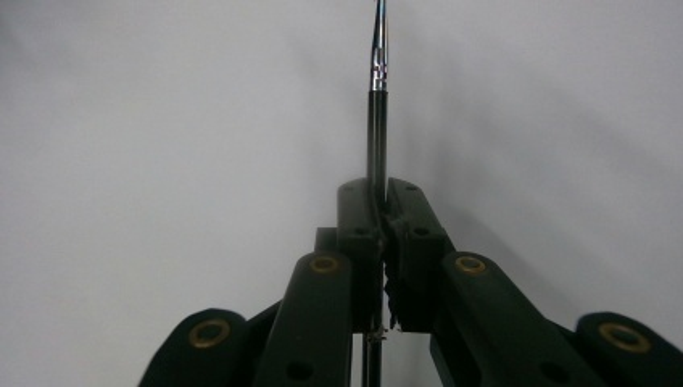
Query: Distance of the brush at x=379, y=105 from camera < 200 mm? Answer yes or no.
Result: Yes
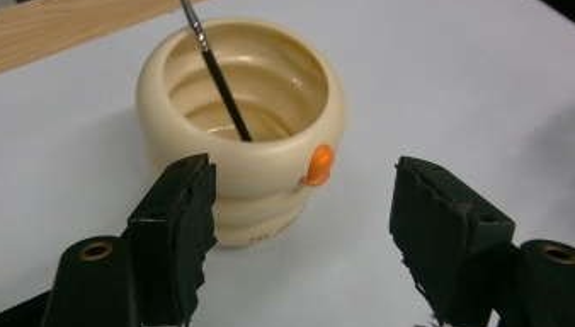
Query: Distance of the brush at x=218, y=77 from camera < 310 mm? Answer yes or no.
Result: Yes
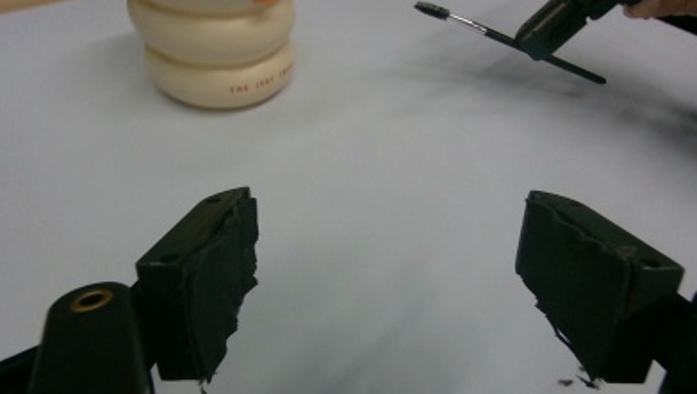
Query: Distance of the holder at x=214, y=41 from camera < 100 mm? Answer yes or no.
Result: No
